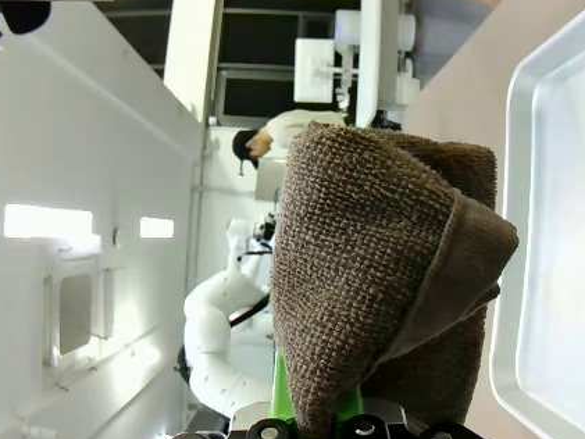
- depth from camera for the spot at (x=160, y=125)
(Unit: meters)
- 4.64 meters.
- Which has the larger depth value, the spot at (x=111, y=404) or the spot at (x=564, y=288)?
- The spot at (x=111, y=404).
- For the log: distance between the spot at (x=254, y=54) and the spot at (x=111, y=418)? (Unit: meters)
- 4.29 meters.
- How far do you reckon the spot at (x=564, y=288) is from the spot at (x=170, y=279)? (Unit: meters)
- 4.82 meters.
- If I'm looking through this camera, how far away is the spot at (x=570, y=145)? (Unit: meters)
- 0.42 meters.
- I want to know how far the spot at (x=170, y=279) is from the camera. (Unit: meters)
- 4.97 meters.
- Is it more than 2 meters from the camera to the spot at (x=111, y=418)?
- Yep.
